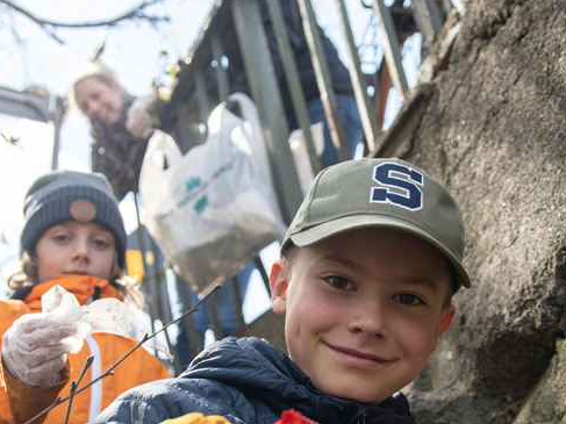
Between the green baseball cap at (380, 207) and the white plastic bag at (212, 196), the one that comes first in depth is the green baseball cap.
Between point (367, 405) and point (0, 404), the one that comes first in depth is point (367, 405).
The real-world distance between the green baseball cap at (380, 207) and the white plastic bag at (212, 196) is approximately 35.2 in.
